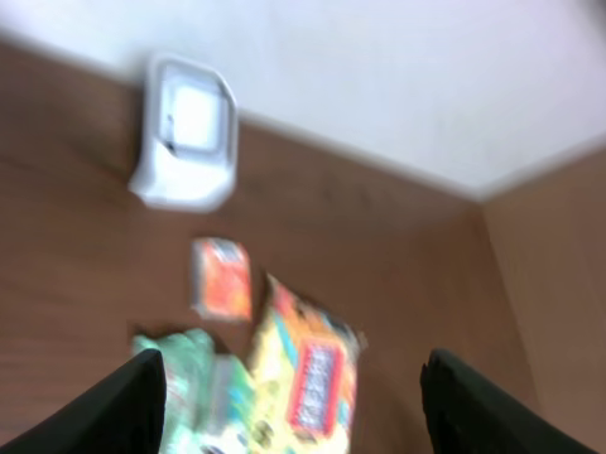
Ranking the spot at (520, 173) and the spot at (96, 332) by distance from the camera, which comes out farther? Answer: the spot at (520, 173)
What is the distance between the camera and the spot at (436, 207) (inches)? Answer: 33.8in
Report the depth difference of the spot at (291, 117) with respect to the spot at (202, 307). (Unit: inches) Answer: 6.5in
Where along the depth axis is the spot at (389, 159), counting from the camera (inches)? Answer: 29.4in
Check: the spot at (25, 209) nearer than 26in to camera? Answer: yes
